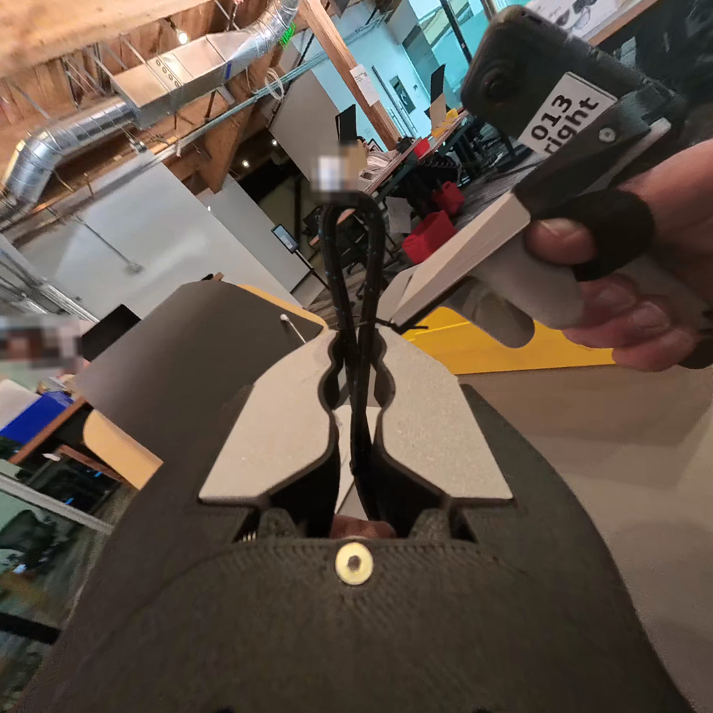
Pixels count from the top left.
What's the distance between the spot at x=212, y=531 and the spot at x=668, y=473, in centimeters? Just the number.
31.7

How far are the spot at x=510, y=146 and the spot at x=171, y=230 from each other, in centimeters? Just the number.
438.2

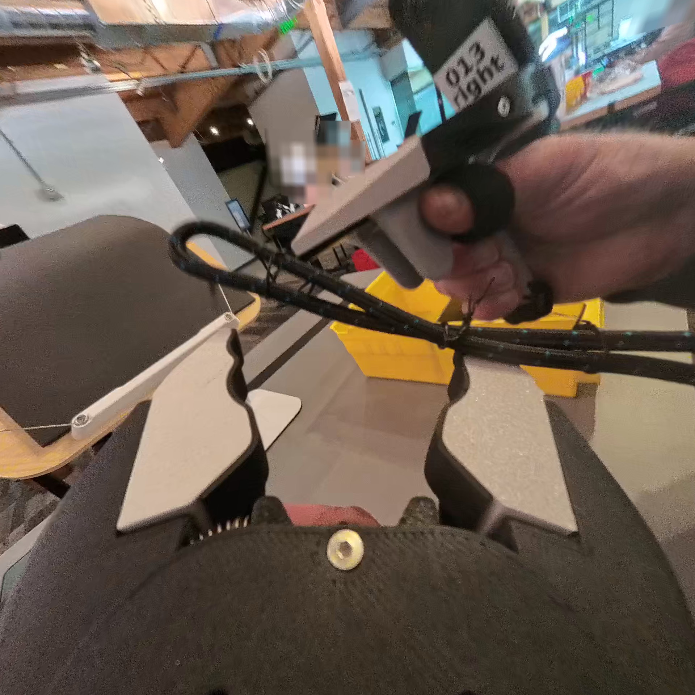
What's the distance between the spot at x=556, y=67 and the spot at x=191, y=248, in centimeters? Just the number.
319.5

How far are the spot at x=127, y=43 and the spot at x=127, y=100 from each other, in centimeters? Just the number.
292.0

